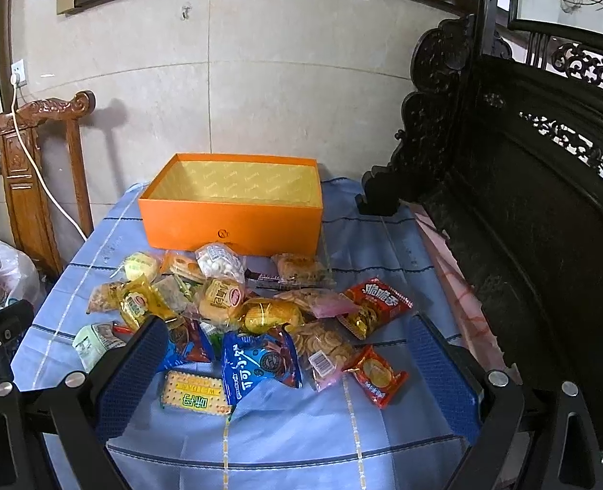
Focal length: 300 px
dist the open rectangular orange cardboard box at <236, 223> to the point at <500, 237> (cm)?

45.5 centimeters

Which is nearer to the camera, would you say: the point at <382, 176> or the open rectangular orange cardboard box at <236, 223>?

The open rectangular orange cardboard box at <236, 223>

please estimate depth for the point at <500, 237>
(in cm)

42.6 centimeters

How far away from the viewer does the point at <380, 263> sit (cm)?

54.8 centimeters

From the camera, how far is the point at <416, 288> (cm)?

50.0 centimeters

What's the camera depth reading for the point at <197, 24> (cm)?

47.5 centimeters

